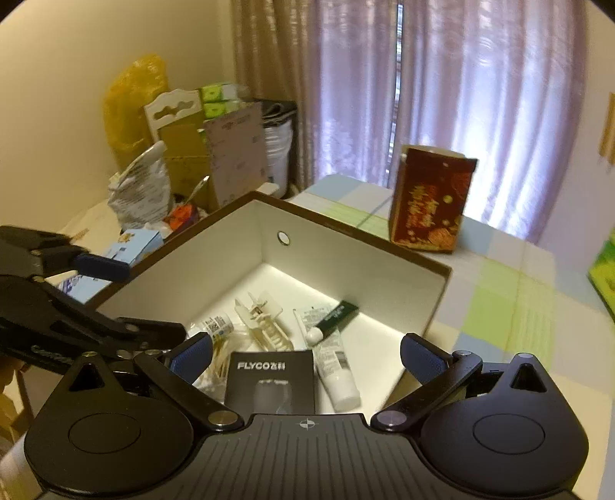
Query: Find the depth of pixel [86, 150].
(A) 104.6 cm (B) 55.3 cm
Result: (A) 104.6 cm
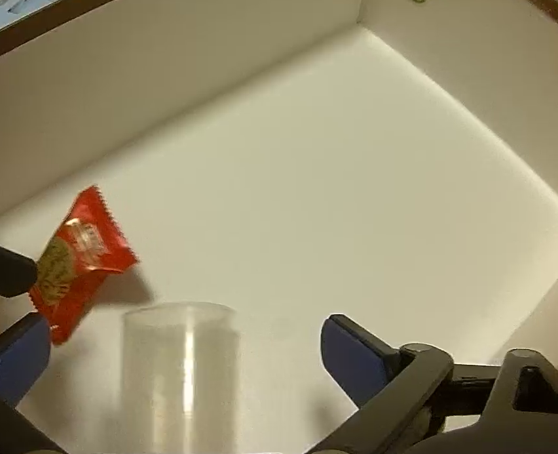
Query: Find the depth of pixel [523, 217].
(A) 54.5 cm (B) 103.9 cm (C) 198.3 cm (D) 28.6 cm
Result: (D) 28.6 cm
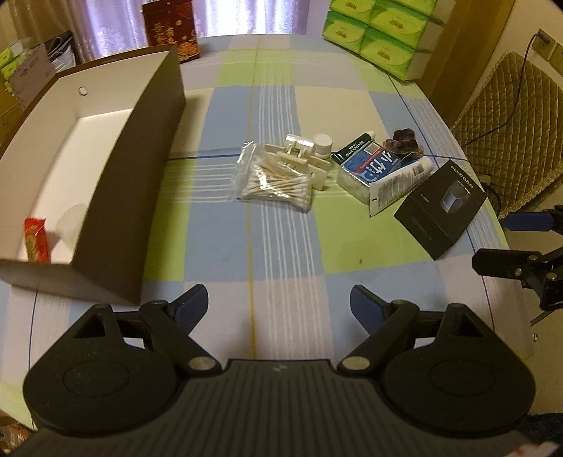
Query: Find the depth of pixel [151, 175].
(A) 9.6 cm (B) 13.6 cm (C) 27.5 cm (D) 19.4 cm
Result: (C) 27.5 cm
